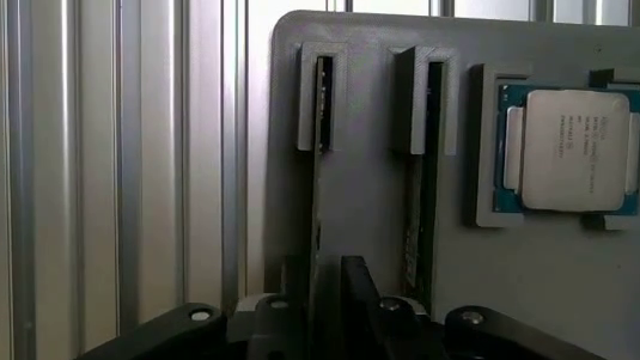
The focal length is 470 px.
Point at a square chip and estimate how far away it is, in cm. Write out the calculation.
Pixel: (567, 141)
Endpoints: (499, 147), (636, 153)
Span in the image = √((636 - 499)² + (153 - 147)²) = 137 px
Physical span ≈ 5.0 cm
Depth = focal length × physical span / span in the image = 470 × 5.0 / 137 = 17.2 cm
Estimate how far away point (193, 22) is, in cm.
17.9
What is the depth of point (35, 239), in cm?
17.8
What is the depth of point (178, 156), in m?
0.18
